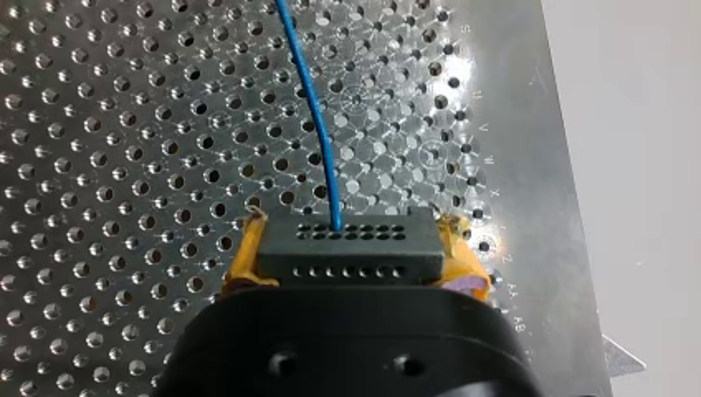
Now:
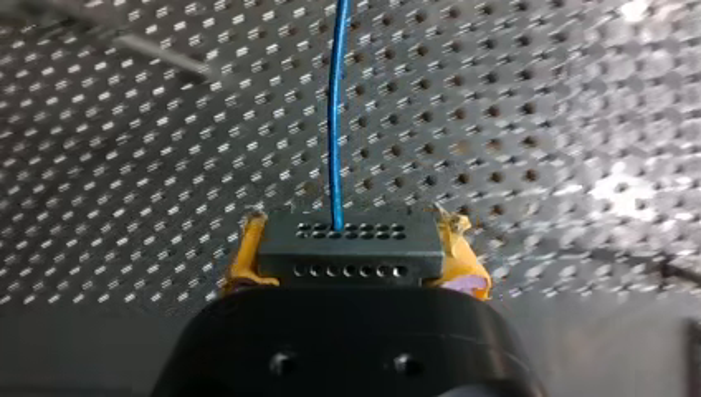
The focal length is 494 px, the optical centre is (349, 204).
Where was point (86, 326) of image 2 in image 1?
out of view
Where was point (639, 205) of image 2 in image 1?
hidden
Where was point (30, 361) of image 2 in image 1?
out of view
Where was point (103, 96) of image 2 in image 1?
out of view
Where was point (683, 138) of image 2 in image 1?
hidden
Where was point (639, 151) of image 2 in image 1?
hidden
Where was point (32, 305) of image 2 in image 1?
out of view
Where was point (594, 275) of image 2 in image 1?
out of view
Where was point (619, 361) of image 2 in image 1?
out of view
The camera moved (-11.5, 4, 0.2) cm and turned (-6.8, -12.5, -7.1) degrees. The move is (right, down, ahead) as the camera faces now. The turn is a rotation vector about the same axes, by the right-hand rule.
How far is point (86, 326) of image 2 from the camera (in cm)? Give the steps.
In image 1: out of view, so can't triangulate
Depth by eye ≈ 35.4 cm
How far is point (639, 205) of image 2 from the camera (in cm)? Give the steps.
In image 1: hidden, so can't triangulate
Depth by eye ≈ 28.9 cm
